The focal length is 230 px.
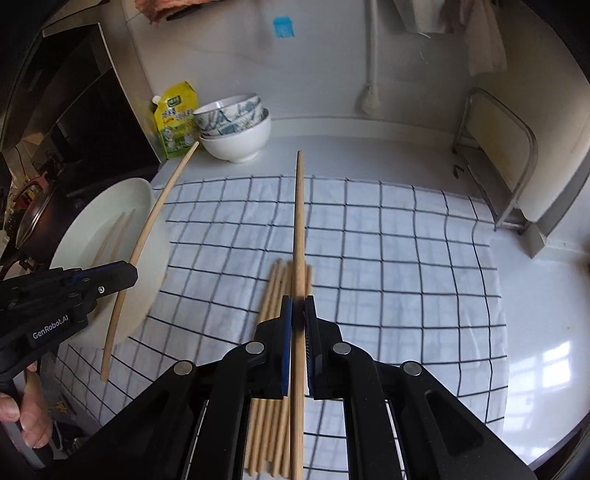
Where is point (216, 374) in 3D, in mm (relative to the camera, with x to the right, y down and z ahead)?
(-25, 39, 62)

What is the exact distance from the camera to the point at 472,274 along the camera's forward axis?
0.712 ft

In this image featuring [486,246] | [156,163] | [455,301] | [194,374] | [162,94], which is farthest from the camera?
[156,163]

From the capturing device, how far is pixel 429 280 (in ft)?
0.74

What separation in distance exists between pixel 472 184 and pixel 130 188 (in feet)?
1.97

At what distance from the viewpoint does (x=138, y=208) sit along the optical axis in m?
0.33

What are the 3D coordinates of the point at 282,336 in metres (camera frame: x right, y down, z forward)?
(-0.005, 0.033, 0.085)

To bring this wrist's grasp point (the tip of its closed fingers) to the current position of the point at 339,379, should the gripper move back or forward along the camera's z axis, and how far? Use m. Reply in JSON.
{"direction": "back", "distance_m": 0.060}

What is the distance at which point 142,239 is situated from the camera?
151mm

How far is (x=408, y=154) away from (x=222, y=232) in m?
0.35

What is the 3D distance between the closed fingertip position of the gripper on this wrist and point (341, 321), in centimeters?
10.5

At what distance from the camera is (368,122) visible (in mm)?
373

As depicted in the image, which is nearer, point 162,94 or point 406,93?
point 406,93

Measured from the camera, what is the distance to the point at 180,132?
1.356 feet

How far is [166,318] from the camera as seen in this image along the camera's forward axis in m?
0.24

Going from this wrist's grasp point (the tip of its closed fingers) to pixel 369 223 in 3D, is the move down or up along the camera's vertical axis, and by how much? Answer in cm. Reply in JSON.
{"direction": "up", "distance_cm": 7.3}

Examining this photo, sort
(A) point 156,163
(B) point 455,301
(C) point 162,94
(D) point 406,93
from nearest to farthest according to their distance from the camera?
(B) point 455,301
(D) point 406,93
(C) point 162,94
(A) point 156,163

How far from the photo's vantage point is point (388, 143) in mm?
383

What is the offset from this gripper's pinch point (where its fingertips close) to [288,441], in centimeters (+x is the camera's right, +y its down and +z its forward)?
(-0.8, 13.5, 2.3)

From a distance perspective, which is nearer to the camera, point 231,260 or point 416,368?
point 416,368

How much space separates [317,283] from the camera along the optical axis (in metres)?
0.24

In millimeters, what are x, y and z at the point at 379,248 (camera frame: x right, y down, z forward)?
(99, -4, 258)

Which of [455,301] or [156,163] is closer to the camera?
[455,301]

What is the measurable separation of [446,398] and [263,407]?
0.18m

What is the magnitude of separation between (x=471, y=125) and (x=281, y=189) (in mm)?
374

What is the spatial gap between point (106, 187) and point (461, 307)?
2.730 ft

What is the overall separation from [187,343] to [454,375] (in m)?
0.29
